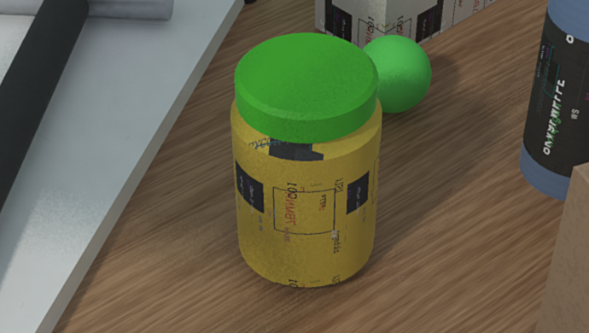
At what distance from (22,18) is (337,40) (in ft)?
0.80

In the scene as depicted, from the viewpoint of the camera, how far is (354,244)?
422 millimetres

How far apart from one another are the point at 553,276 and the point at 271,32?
25.6 centimetres

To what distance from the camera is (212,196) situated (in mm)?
480

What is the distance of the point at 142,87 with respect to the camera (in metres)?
0.53

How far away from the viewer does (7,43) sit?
1.823 feet

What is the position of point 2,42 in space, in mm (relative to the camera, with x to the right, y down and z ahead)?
(-161, -68, 556)

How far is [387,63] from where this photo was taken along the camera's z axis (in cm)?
49.9

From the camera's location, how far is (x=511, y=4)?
23.73 inches

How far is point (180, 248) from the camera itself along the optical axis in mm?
455

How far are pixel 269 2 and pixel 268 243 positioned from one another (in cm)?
22.9

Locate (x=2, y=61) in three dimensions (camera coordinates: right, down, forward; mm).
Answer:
(-157, -57, 543)

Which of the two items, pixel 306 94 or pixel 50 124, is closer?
pixel 306 94

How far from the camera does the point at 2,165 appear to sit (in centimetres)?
44.8

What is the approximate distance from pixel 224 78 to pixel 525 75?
0.16 metres
